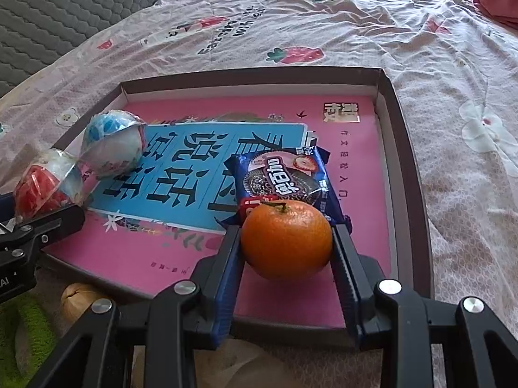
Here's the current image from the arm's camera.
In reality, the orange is 35 millimeters wide.
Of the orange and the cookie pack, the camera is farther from the cookie pack.
